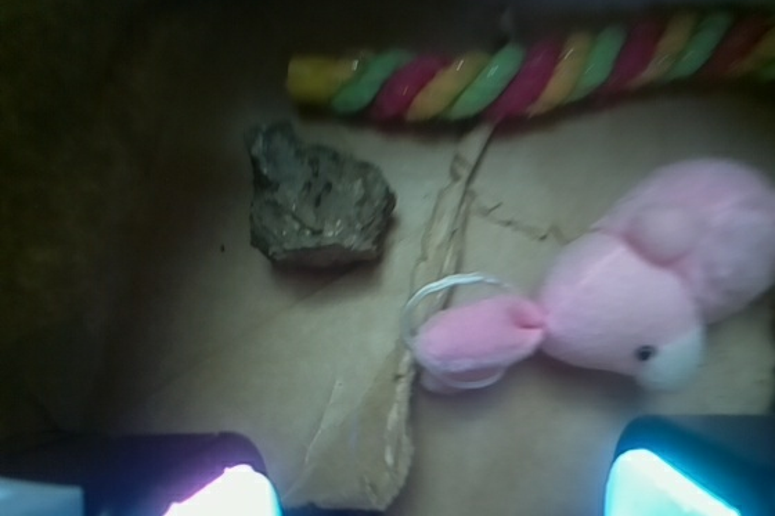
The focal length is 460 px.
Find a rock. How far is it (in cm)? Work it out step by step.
Location: (324, 204)
Endpoints: (254, 195), (391, 192)
Apparent size = sqrt((391 - 254)**2 + (195 - 192)**2) = 137 px
True size ~ 3.3 cm
Depth = focal length * true size / apparent size = 460 * 3.3 / 137 = 11.1 cm
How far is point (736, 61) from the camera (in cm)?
11.6
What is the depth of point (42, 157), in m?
0.111
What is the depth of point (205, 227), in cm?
12.7
